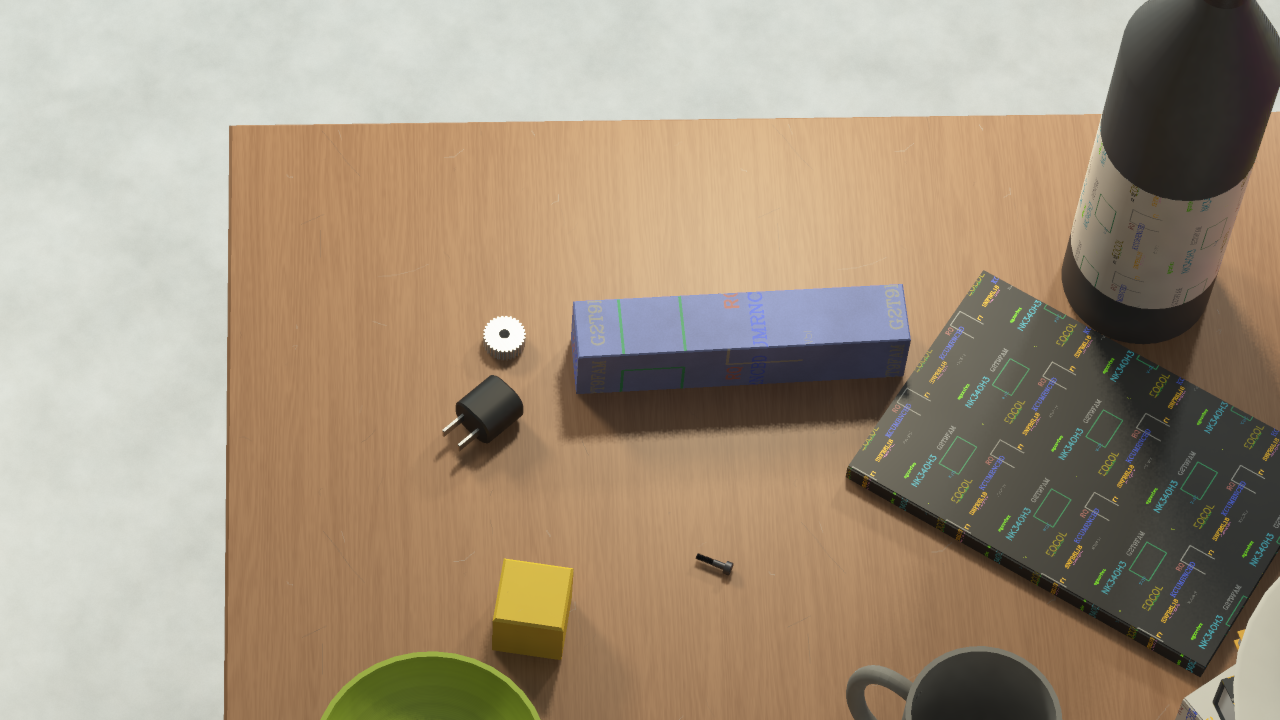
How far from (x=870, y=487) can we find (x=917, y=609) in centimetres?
7.8

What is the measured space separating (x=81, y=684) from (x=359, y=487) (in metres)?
0.826

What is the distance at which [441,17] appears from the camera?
3272mm

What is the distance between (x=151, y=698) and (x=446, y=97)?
0.594 meters

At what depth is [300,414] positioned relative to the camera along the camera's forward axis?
2.208m

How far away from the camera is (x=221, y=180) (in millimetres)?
3181

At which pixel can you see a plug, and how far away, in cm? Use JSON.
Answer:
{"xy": [486, 411], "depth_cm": 218.7}

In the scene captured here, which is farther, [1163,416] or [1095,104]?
[1095,104]

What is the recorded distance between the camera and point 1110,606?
2156mm

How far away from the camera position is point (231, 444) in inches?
86.47

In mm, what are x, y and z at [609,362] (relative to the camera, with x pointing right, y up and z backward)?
(-17, -1, -2194)

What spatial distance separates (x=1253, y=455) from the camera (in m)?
2.208

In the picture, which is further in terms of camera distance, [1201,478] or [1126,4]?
[1126,4]

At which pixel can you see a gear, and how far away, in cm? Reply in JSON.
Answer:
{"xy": [501, 332], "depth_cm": 223.3}

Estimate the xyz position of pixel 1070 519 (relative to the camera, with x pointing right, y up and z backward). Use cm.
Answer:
(24.2, -9.0, -218.2)

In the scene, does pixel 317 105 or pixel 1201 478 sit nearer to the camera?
pixel 1201 478

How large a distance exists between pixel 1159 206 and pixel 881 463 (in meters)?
0.216

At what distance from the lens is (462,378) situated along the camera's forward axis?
2225mm

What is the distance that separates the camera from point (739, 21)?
328.4 cm
